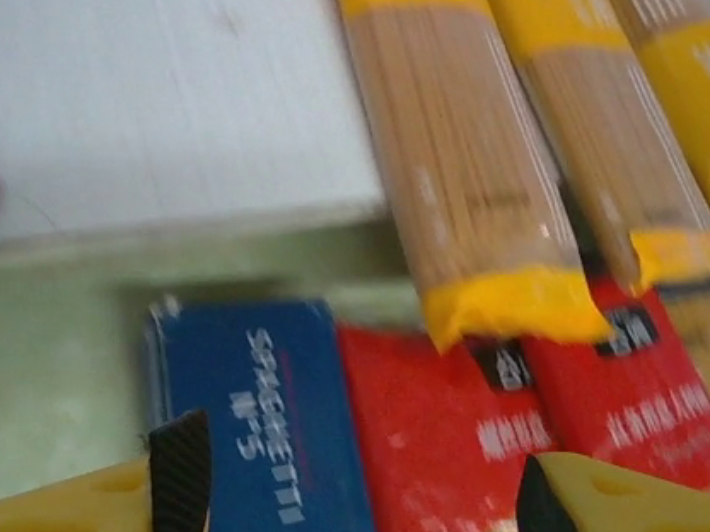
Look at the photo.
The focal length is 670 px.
Input: Any idea how far the spot at pixel <31, 517> is from the spot at pixel <338, 377>, in centimetres? Roughly is fine.
Output: About 20 cm, straight-line.
Input: Estimate the distance from the camera to the spot at pixel <529, 21>. Give it in centimetres. Roughly is fine.
Output: Depth: 34 cm.
Input: Which is at a greater distance from the camera, the spot at pixel <494, 459> or the spot at pixel <147, 236>?
Output: The spot at pixel <494, 459>.
Input: How far does the camera sit from the spot at pixel <338, 377>, in centimetres? Roughly is fine.
Output: Approximately 27 cm.
Input: Need depth of the spot at pixel <308, 9> from the camera. Give it in centimetres. Roughly is fine.
Output: Approximately 30 cm.
Input: I need to know: is the spot at pixel <77, 198> nearer the camera than the spot at pixel <31, 517> is?
Output: no
